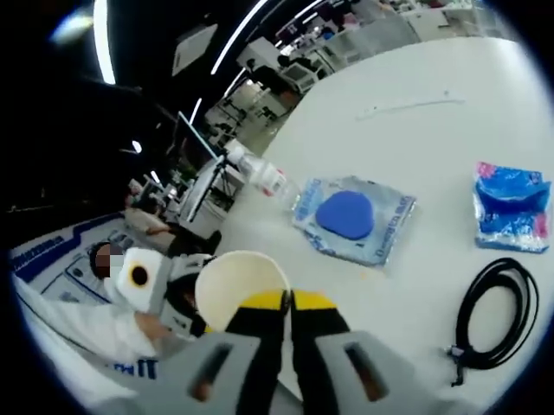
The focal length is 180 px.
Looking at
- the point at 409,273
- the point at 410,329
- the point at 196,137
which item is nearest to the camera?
the point at 410,329

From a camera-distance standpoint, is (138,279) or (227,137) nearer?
(138,279)

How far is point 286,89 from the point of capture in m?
2.896

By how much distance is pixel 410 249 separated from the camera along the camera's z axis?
17.7 centimetres

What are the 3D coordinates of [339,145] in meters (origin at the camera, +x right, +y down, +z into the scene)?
(0.129, -0.152, 0.395)

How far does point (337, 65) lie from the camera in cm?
283.0

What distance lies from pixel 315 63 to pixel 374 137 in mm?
2937

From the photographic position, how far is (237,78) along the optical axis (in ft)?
14.438

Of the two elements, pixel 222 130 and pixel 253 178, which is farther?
pixel 222 130

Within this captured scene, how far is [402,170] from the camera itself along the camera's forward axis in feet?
0.781

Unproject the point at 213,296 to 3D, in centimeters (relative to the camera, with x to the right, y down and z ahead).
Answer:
(-5.6, 6.9, 12.3)

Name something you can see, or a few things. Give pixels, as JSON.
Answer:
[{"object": "coiled black cable", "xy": [493, 316]}, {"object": "blue wet-wipe style packet", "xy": [511, 207]}]

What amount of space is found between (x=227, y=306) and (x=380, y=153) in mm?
330

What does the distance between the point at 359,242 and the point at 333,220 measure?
0.062 m

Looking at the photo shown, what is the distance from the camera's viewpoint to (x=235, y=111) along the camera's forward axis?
4.855 m

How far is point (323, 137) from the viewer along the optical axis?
1.547 feet

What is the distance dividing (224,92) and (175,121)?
527.0 centimetres

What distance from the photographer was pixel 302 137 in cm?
57.6
